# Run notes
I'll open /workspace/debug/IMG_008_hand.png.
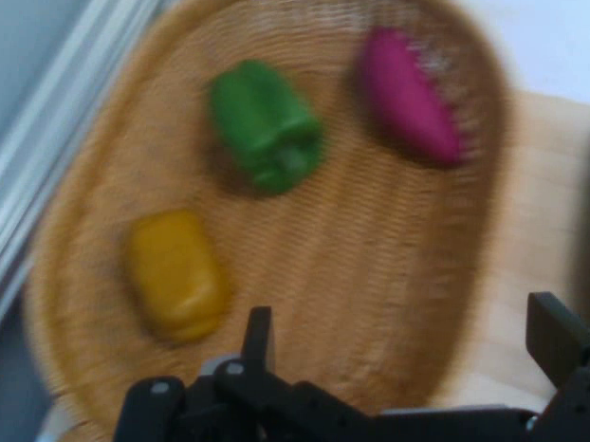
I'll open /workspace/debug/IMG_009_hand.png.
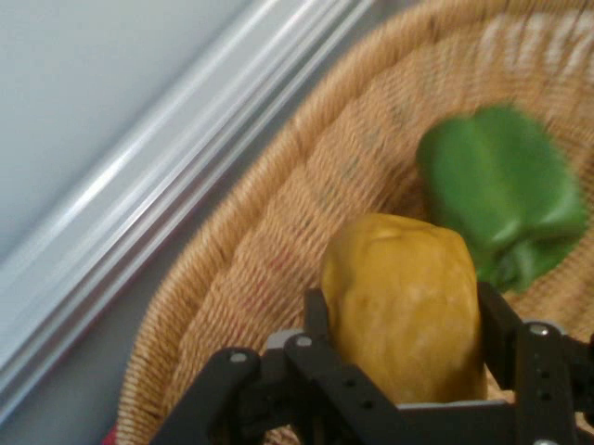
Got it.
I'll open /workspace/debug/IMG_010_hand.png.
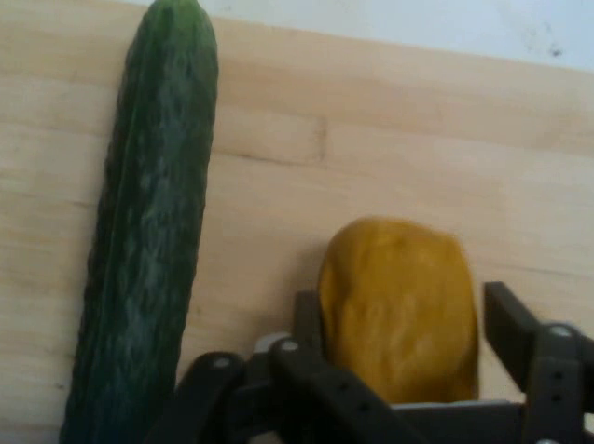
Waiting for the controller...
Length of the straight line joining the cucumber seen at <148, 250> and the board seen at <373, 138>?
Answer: 115 mm.
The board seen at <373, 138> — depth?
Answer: 257 mm.
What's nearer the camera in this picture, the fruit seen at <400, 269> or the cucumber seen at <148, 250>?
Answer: The fruit.
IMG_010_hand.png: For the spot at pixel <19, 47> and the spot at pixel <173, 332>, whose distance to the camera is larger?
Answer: The spot at pixel <19, 47>.
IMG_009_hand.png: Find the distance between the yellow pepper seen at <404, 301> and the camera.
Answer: 158 mm.
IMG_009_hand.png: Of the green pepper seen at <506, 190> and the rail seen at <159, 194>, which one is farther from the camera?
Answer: The rail.
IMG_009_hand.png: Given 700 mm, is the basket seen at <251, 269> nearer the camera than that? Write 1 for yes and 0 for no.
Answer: 1
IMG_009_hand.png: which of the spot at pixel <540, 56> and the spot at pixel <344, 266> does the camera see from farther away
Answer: The spot at pixel <540, 56>.
